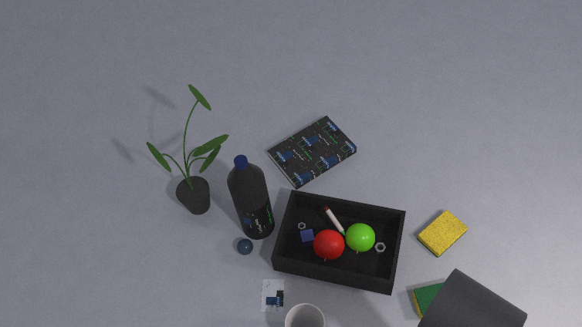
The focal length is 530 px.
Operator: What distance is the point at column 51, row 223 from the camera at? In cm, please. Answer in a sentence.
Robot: Looking through the camera, the point at column 51, row 223 is about 147 centimetres away.
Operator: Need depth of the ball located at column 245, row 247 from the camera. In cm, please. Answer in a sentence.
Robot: The ball located at column 245, row 247 lies at roughly 134 centimetres from the camera.
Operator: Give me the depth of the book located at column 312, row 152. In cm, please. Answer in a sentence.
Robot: Along the camera's viewing axis, the book located at column 312, row 152 is 150 centimetres out.
